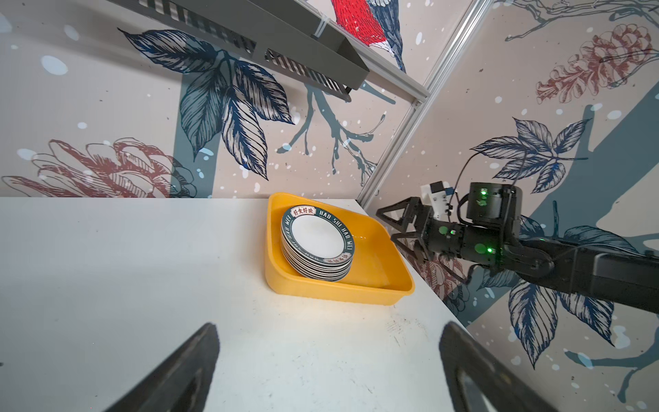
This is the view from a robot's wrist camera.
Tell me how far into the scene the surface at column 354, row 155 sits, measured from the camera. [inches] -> It's roughly 30.7 in from the lens.
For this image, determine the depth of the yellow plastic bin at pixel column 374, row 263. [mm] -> Depth: 645 mm.
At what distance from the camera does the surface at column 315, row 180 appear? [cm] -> The surface at column 315, row 180 sits about 75.6 cm away.
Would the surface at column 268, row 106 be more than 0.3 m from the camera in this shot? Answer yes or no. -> yes
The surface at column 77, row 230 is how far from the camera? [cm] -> It's 36.4 cm away.
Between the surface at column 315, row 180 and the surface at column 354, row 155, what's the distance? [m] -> My estimate is 0.155 m.
